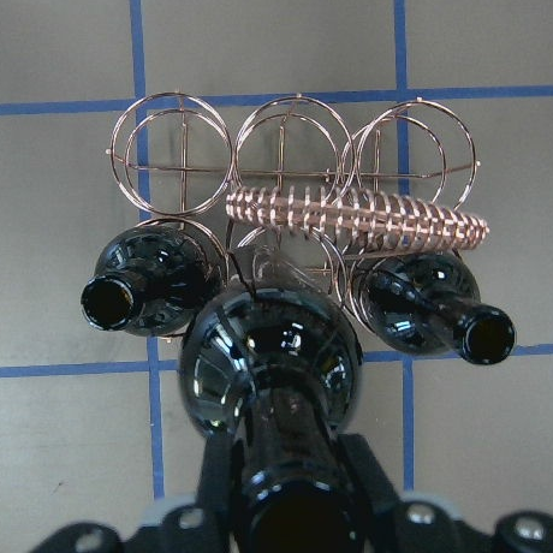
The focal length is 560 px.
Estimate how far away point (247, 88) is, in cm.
50.0
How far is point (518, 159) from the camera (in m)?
0.51
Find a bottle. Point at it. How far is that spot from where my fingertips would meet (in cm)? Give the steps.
Where the fingertips would meet: pixel (286, 469), depth ≈ 16.0 cm
Bottle: pixel (158, 271), depth ≈ 32.6 cm
Ahead = object depth - fingertip depth = 32.6 - 16.0 = 16.6 cm
Right of the fingertips ≈ -6.4 cm
Down from the fingertips ≈ -5.4 cm
Straight-line distance = √(ahead² + right² + down²) = √(16.6² + (-6.4)² + (-5.4)²) = 18.6 cm
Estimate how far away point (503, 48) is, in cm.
50.2
